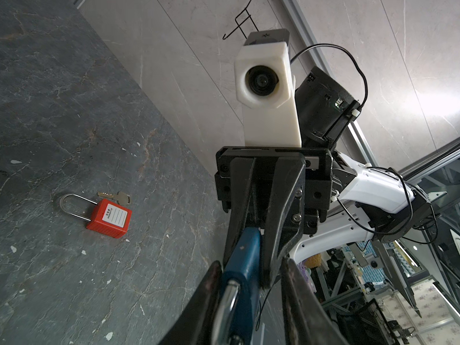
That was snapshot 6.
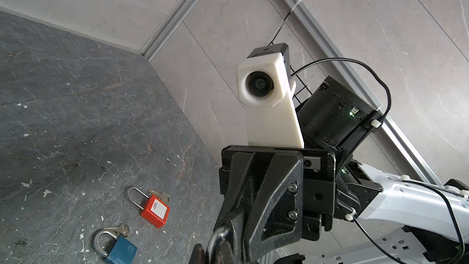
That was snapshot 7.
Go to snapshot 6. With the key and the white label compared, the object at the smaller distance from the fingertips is the white label.
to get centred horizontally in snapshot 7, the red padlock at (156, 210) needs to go right.
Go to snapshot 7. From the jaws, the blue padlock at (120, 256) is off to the left as seen in the photo.
